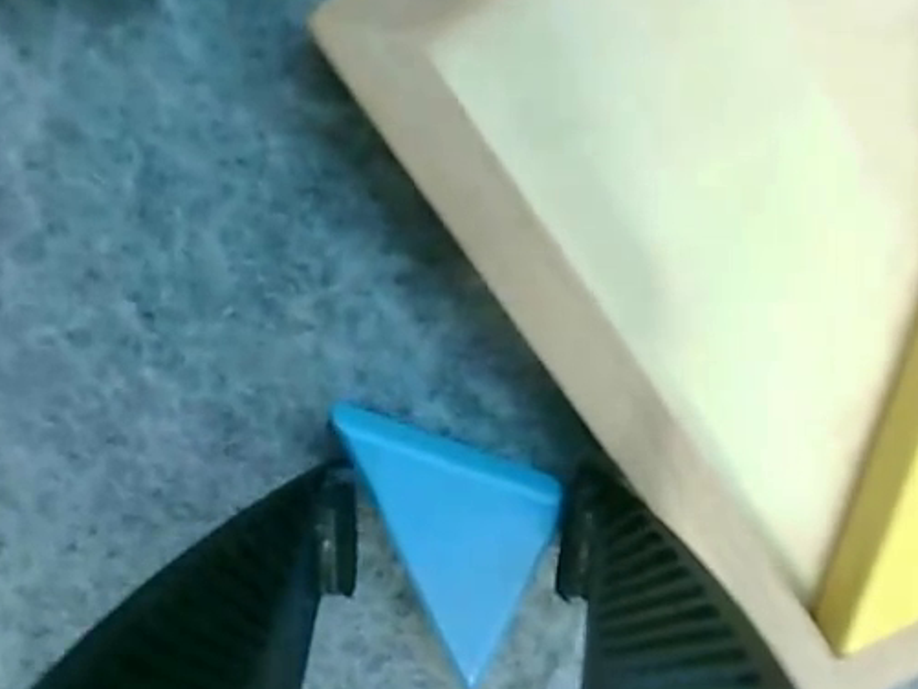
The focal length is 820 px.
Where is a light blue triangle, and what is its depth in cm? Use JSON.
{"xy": [451, 524], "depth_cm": 11.4}
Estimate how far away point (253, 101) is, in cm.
10.6
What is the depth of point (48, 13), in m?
0.103
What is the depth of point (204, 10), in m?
0.103
